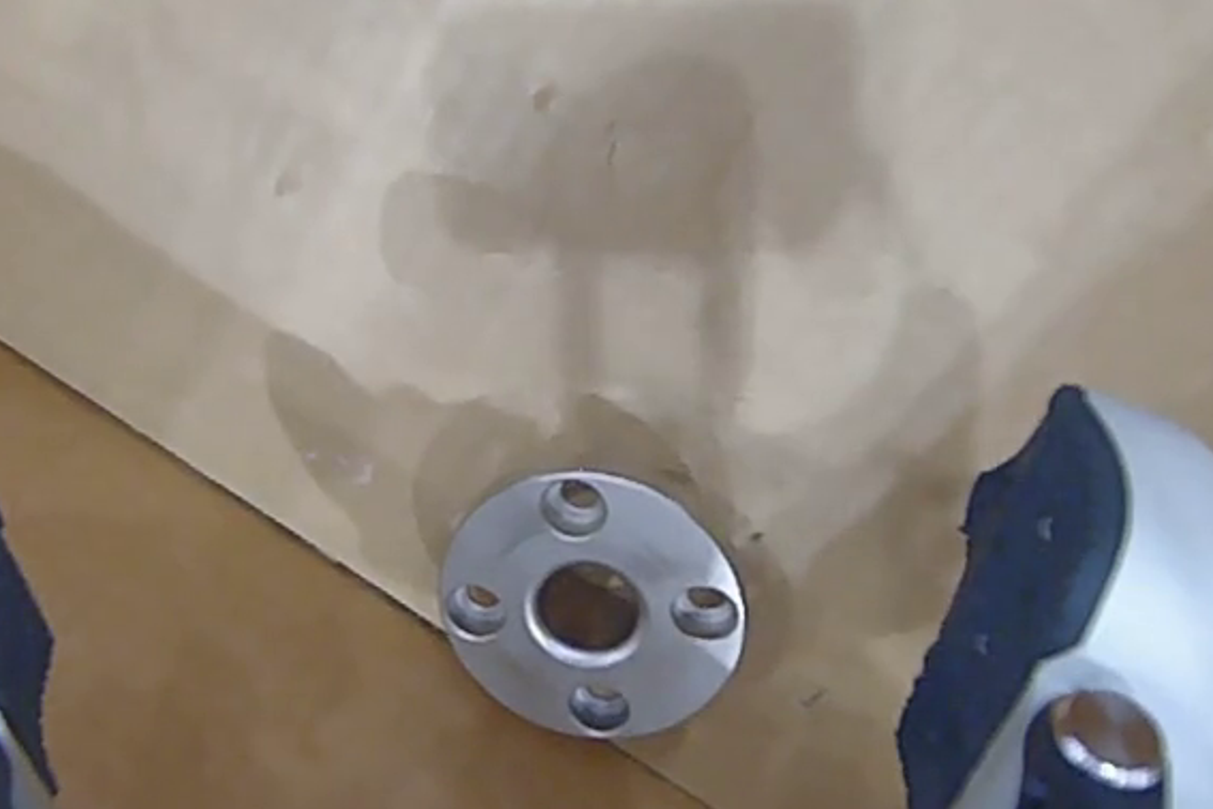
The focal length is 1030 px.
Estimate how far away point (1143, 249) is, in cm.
16.1
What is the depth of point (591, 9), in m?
0.166
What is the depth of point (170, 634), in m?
0.185
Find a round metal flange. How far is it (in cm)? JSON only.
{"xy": [585, 598], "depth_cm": 19.8}
